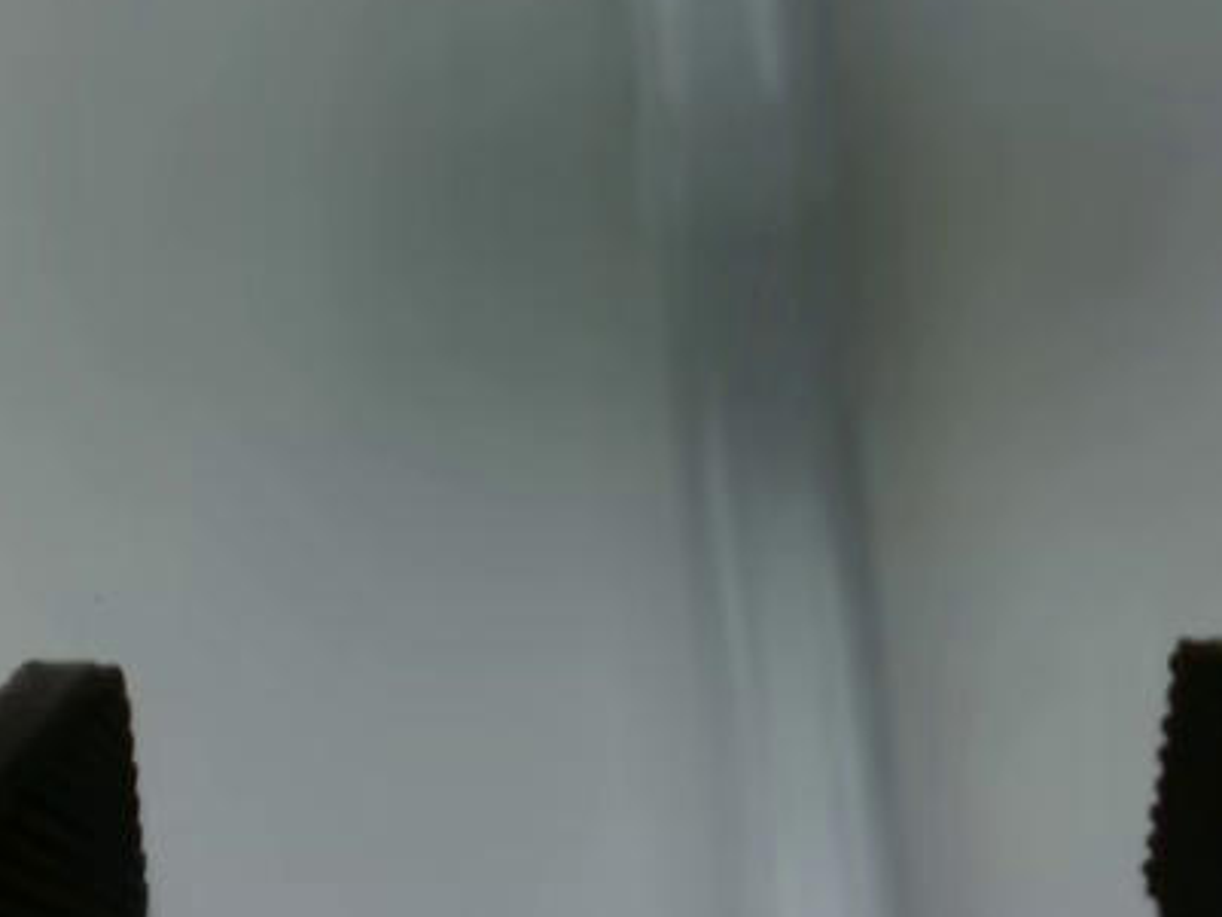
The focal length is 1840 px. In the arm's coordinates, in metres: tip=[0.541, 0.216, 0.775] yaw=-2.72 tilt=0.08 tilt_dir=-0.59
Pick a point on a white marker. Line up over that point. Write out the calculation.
White marker: pixel (742, 370)
Where the gripper would land: (651, 422)
Offset right in the image ≈ 0.008 m
Offset up in the image ≈ 0.005 m
Image right, in the arm's axes = (cos(yaw), sin(yaw)) = (cos(-2.72), sin(-2.72)) = (-0.912, -0.409)
Image up, in the arm's axes = (-sin(yaw), cos(yaw)) = (0.409, -0.912)
Move = offset right · image right + offset up · image up = 0.008 · (-0.912, -0.409) + 0.005 · (0.409, -0.912) = (-0.005, -0.008) m
New position = tip + move = (0.541, 0.216) + (-0.005, -0.008) = (0.536, 0.208) m
Length of the move = √((-0.005)² + (-0.008)²) = 0.009 m
Lined up before moving (within 0.02 m)? 0.009 < 0.02, so yes
